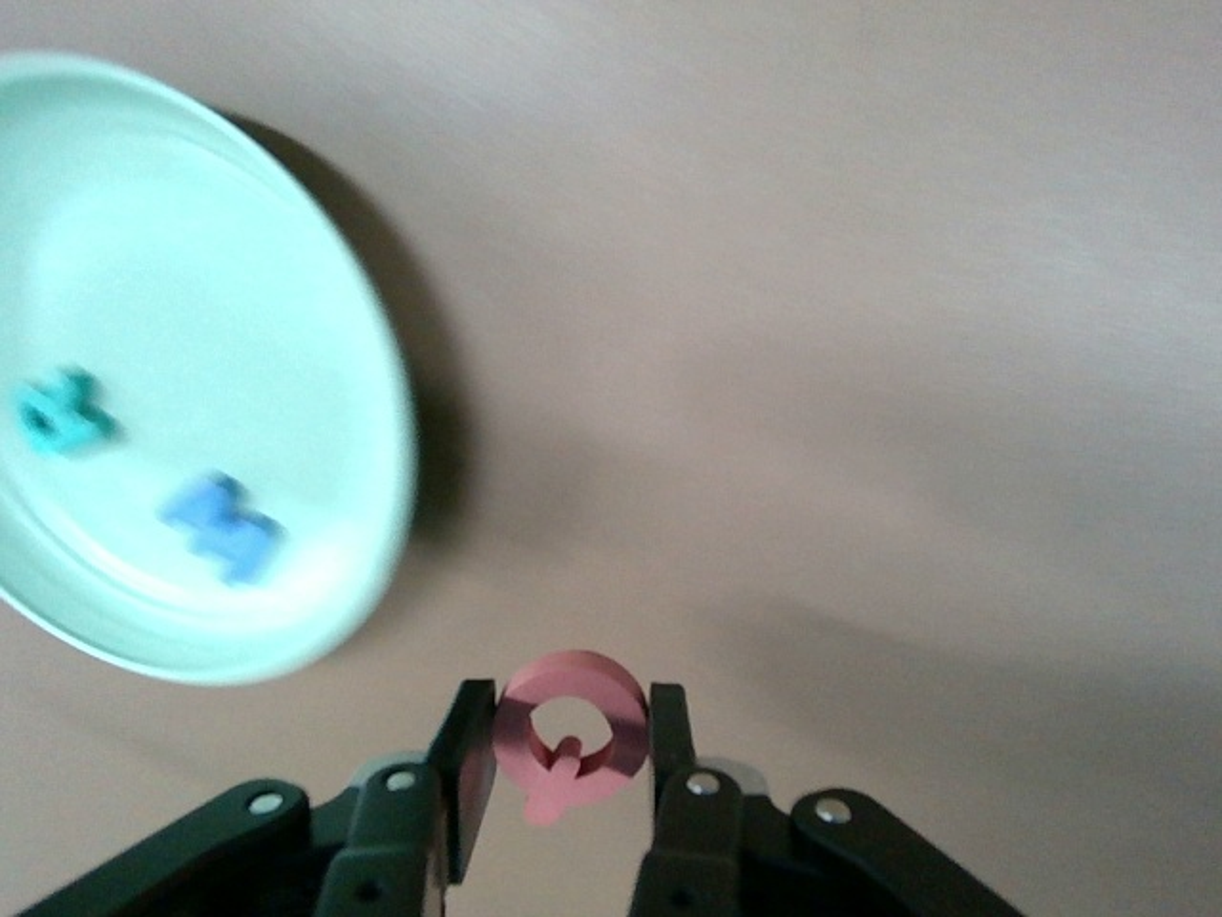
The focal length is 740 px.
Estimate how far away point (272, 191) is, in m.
0.219
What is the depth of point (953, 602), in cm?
23.2
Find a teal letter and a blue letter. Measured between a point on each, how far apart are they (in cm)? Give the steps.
Teal letter: at (63, 411), depth ≈ 25.6 cm
Blue letter: at (224, 526), depth ≈ 25.9 cm
Difference in the image plane ≈ 6.8 cm
Depth difference = 25.9 - 25.6 = 0.3 cm
Straight-line distance = √(difference in the image plane² + depth difference²) = √(6.8² + 0.3²) = 6.8 cm
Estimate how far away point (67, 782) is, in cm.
33.8
